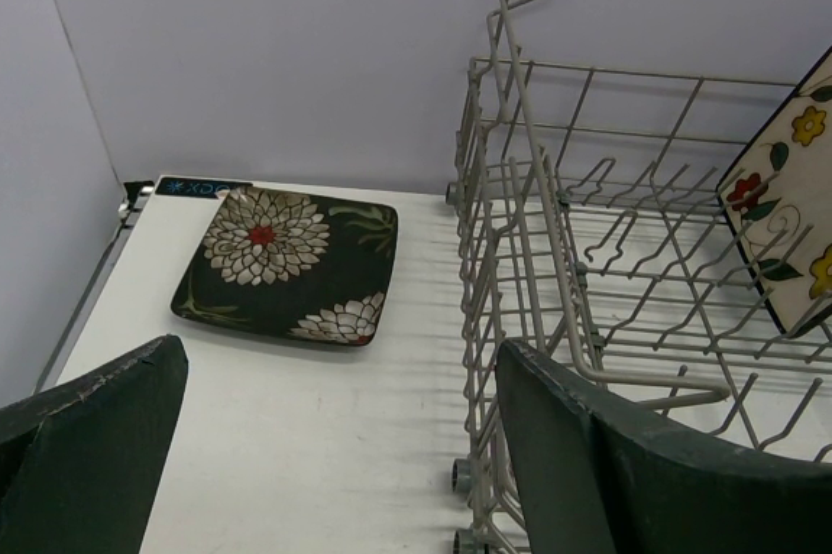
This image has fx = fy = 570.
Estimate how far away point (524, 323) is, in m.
0.518
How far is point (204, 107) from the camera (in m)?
0.609
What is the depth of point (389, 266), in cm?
56.7
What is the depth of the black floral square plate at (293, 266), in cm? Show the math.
True span: about 19.4 cm
Edges: (198, 251), (390, 279)
Apparent span = sqrt((390 - 198)^2 + (279 - 251)^2) = 194 px
Depth = focal length * true span / apparent span = 570 * 19.4 / 194 = 57.0 cm
